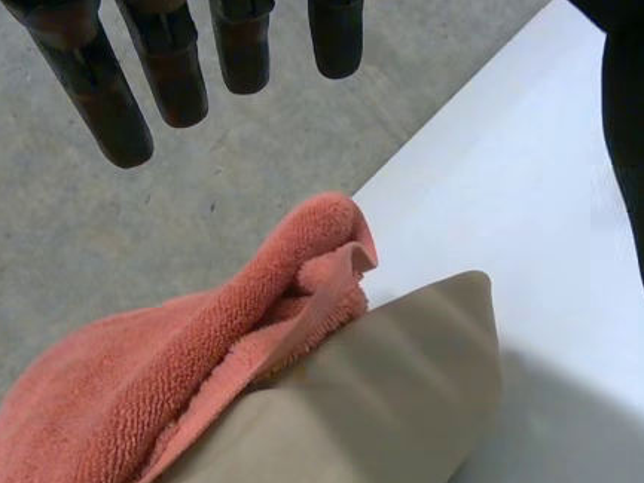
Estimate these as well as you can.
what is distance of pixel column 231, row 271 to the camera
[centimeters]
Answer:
about 64.8 centimeters
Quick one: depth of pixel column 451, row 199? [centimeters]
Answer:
about 44.9 centimeters
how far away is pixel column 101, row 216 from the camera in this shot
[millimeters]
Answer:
about 609 millimeters
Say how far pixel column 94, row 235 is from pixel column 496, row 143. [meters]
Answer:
about 0.404 meters
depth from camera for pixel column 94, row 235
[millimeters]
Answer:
about 610 millimeters
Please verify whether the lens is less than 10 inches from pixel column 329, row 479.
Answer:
yep
